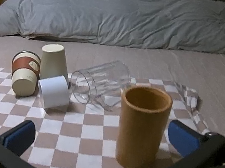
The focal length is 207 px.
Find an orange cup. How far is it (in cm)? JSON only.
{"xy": [142, 129], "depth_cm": 26.0}
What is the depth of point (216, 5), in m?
1.256
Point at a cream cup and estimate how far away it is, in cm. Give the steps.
Location: (54, 65)
Edges: (40, 62), (66, 63)
Apparent span = sqrt((66 - 40)^2 + (63 - 62)^2) = 26 px
True span: about 6.3 cm
Depth = focal length * true span / apparent span = 207 * 6.3 / 26 = 50.2 cm
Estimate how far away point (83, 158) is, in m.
0.312
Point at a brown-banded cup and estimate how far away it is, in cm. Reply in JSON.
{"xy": [25, 77], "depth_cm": 44.5}
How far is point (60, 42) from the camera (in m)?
1.112
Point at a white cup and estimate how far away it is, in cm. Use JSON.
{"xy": [54, 91], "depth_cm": 40.7}
